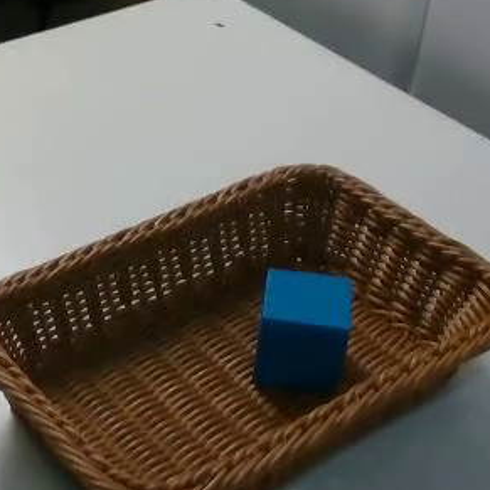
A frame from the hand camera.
- What distance separates the blue cube from the camera?
- 0.580m
- For the blue cube, is its width over 0.023m?
- yes
- How far are the wicker basket seen at column 118, row 346 and the blue cube seen at column 305, row 325 from each other?
- 0.123m
- What depth would a depth sensor at the camera report for the wicker basket?
- 0.643m
- Okay, and how long is the blue cube?
- 0.071m
